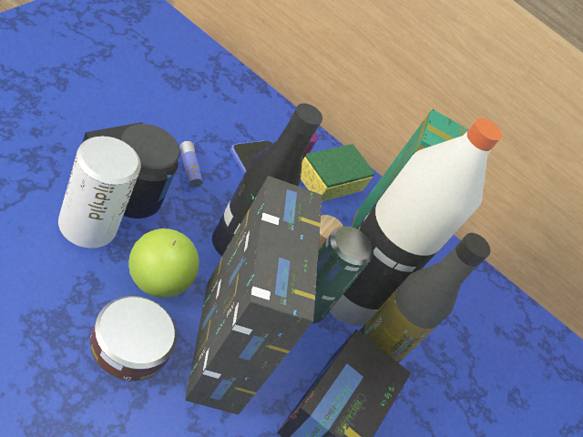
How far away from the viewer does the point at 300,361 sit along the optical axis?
0.87 meters

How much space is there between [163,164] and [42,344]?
232 mm

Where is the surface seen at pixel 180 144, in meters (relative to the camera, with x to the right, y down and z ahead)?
(-0.146, -0.098, 0.990)

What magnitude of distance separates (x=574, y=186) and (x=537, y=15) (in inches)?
89.08

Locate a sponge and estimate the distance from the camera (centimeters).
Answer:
[335, 172], 103.3 centimeters

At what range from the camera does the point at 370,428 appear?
76.9cm

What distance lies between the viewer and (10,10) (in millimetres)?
1035

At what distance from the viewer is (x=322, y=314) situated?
889 mm

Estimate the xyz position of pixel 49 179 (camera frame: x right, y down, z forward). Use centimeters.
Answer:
(-28.5, -4.6, 88.5)

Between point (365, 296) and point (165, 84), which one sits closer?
point (365, 296)

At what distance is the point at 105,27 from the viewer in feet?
3.58

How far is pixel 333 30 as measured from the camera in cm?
129.3

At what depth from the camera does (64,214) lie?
0.82 meters

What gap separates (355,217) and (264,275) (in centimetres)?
39.6

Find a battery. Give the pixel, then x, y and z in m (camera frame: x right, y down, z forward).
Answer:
(190, 164), at (-0.129, -0.070, 0.966)

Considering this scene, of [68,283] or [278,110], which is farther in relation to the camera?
[278,110]

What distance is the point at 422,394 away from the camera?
0.91m

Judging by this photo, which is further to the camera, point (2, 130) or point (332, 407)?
point (2, 130)

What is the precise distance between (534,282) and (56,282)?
0.86m
